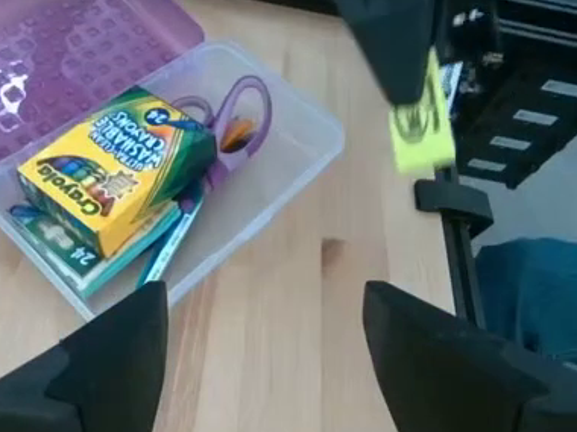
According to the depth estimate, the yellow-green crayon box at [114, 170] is 276mm from the camera.
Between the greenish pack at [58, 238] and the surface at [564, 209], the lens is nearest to the greenish pack at [58, 238].
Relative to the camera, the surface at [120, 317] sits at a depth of 83mm.
